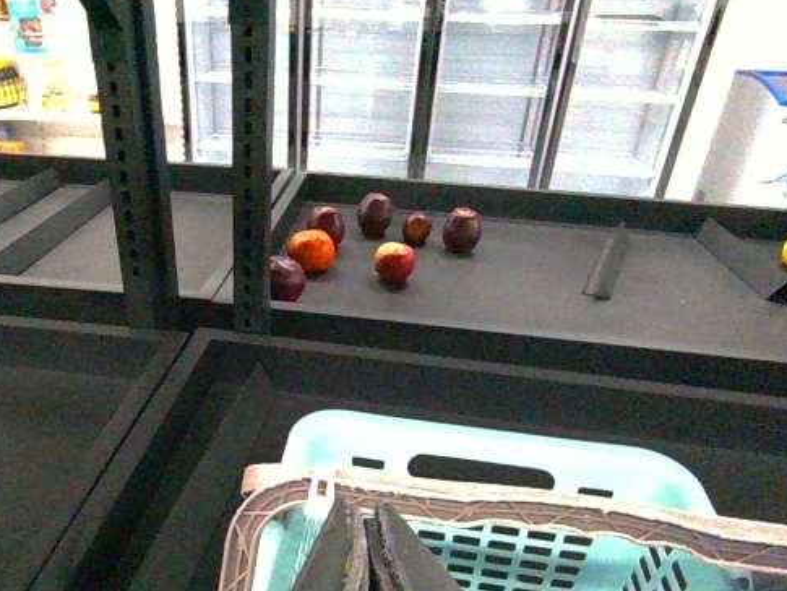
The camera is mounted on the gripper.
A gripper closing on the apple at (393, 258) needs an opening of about 7.5cm.
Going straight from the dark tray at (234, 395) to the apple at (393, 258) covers 48.8cm.
